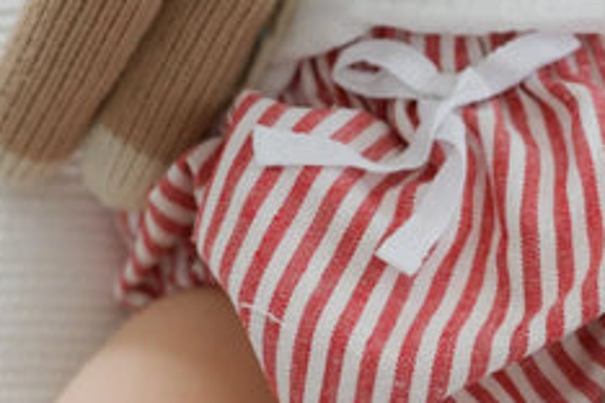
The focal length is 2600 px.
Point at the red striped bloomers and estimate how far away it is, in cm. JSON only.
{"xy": [484, 254], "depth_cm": 80.7}
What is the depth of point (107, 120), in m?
0.840
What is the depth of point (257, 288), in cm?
80.0
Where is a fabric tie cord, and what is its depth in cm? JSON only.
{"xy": [433, 125], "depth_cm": 80.3}
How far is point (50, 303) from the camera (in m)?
0.904
